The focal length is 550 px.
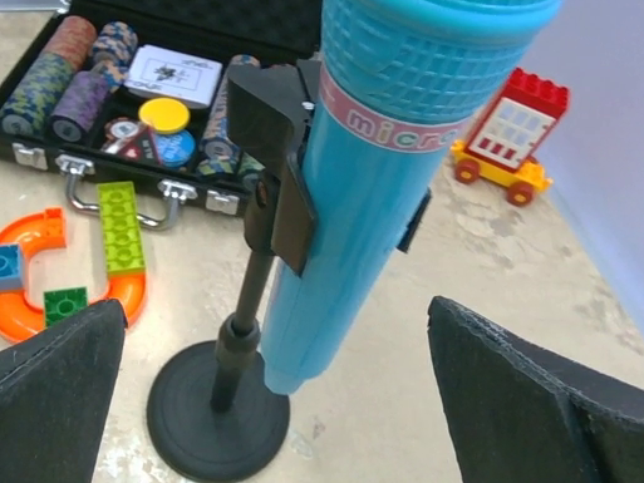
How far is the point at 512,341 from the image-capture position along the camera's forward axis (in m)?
0.111

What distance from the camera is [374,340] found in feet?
1.603

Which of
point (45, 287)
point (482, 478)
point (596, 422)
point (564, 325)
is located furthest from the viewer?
point (564, 325)

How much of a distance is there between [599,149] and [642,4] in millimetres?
148

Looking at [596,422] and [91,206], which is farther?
[91,206]

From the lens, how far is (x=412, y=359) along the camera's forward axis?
48.7 cm

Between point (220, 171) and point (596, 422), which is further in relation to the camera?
point (220, 171)

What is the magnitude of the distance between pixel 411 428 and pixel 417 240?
0.640 ft

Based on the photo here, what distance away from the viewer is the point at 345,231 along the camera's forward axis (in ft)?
0.486

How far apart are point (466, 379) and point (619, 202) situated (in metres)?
0.574

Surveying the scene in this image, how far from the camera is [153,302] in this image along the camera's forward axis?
0.456m

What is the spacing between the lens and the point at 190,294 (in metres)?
0.468

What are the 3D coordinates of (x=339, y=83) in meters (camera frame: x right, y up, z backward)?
(0.004, 0.034, -0.117)

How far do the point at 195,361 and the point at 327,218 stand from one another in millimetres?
308

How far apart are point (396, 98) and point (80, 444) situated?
0.098m

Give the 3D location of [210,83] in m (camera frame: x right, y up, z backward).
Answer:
(-0.122, 0.172, -0.586)

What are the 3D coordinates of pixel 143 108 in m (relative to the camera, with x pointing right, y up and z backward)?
(-0.183, 0.136, -0.546)

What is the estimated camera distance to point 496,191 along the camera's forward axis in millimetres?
638

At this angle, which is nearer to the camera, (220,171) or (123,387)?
(123,387)

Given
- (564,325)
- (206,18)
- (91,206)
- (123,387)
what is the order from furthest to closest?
(206,18) > (564,325) > (91,206) > (123,387)

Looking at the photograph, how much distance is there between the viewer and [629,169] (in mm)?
598

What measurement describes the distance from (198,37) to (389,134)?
1.836 ft

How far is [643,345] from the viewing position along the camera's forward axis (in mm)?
560
